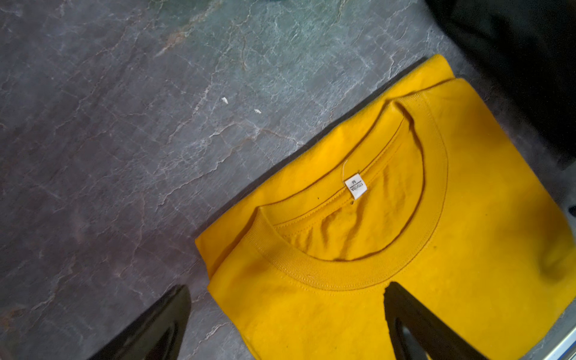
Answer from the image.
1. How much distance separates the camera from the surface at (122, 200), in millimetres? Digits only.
163
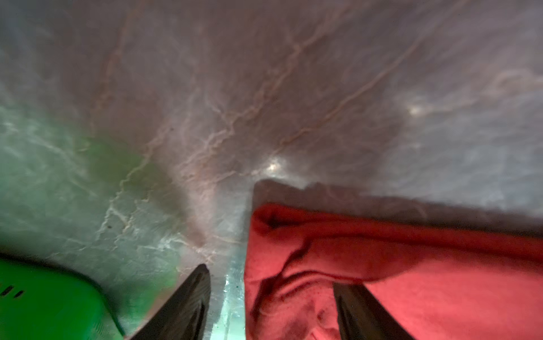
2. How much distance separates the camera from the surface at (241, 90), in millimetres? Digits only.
51
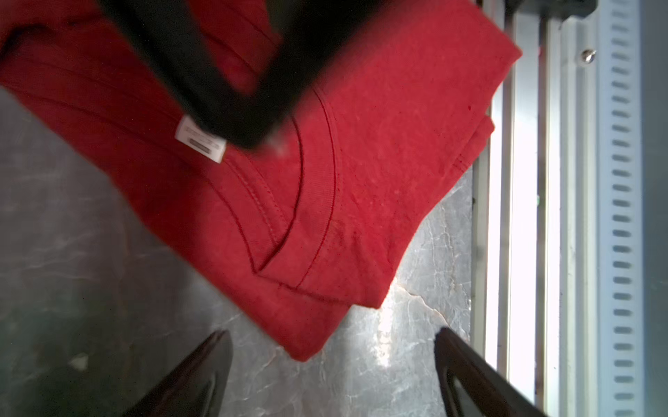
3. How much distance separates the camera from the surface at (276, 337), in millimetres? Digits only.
130
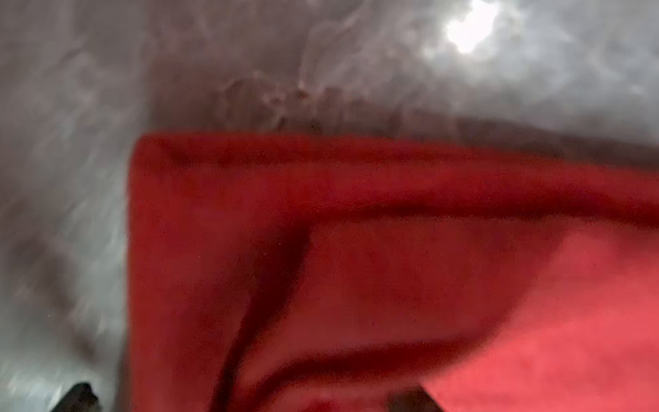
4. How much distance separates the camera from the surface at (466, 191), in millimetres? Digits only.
83
